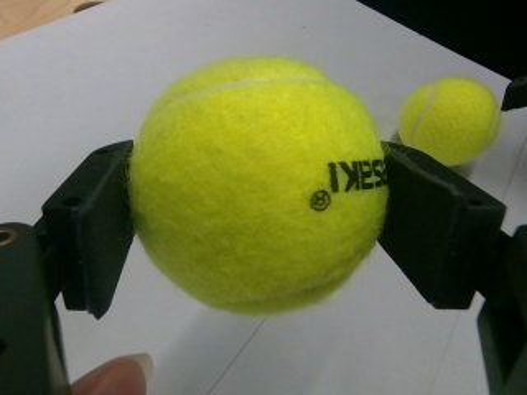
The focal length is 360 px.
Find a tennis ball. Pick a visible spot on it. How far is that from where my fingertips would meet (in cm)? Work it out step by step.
Where the fingertips would meet: at (246, 182), depth ≈ 10.8 cm
Tennis ball: at (257, 190), depth ≈ 7.9 cm
Forward = object depth - fingertip depth = 7.9 - 10.8 = -2.9 cm
Right of the fingertips ≈ 0.1 cm
Down from the fingertips ≈ 0.3 cm
Distance = √(forward² + right² + down²) = √((-2.9)² + 0.1² + 0.3²) = 2.9 cm
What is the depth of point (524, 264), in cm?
6.5
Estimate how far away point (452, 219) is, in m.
0.077
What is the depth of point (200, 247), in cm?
8.5
